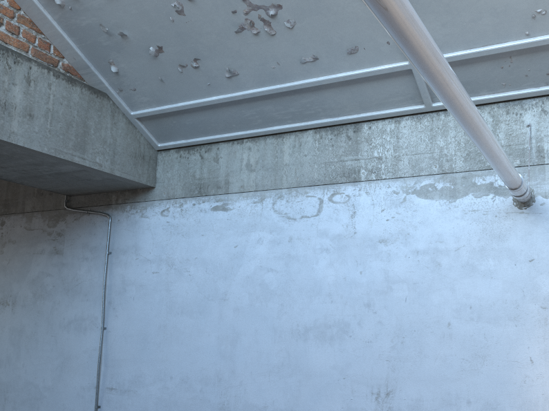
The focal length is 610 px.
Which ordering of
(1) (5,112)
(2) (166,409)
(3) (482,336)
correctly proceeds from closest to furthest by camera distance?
(3) (482,336)
(1) (5,112)
(2) (166,409)

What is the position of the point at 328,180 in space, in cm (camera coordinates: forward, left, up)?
(479, -42, 19)

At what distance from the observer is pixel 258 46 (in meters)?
4.38

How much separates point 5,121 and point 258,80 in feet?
5.97

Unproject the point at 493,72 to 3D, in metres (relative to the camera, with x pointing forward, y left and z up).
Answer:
(4.07, -1.45, 0.88)

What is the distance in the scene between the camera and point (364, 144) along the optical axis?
4.69m

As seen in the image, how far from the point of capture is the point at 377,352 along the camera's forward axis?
4346 millimetres

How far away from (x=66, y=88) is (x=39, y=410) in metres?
3.13

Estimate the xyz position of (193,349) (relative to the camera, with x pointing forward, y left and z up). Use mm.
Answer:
(5114, 675, -1206)

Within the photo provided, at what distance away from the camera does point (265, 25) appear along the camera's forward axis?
4207 millimetres

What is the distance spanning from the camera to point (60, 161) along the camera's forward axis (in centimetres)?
481

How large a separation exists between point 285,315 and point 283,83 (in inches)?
70.0

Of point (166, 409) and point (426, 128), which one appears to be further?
point (166, 409)

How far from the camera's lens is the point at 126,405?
17.6ft

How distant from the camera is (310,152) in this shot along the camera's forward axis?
16.1 feet

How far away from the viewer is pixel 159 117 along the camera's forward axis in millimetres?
5308

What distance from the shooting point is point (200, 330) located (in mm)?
5115

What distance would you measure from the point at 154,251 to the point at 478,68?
10.2 ft

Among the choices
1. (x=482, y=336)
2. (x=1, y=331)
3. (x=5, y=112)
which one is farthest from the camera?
(x=1, y=331)

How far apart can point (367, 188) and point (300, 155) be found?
0.66m

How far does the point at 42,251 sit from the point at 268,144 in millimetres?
2734

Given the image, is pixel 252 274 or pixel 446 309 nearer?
pixel 446 309
